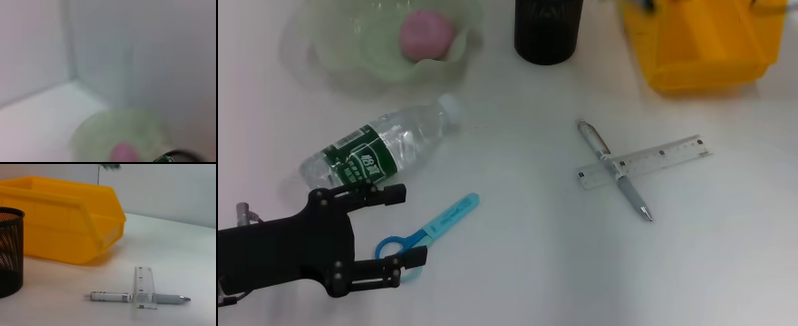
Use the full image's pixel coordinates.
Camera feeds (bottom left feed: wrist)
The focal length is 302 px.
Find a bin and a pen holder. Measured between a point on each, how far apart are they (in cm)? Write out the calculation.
Bin: pixel (59, 229), depth ≈ 50.7 cm
Pen holder: pixel (1, 253), depth ≈ 39.1 cm
Difference across the image ≈ 4.9 cm
Depth difference = 50.7 - 39.1 = 11.6 cm
Straight-line distance = √(difference across the image² + depth difference²) = √(4.9² + 11.6²) = 12.6 cm
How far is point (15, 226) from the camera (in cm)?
39.5
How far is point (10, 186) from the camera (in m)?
0.576
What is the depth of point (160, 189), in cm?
88.7
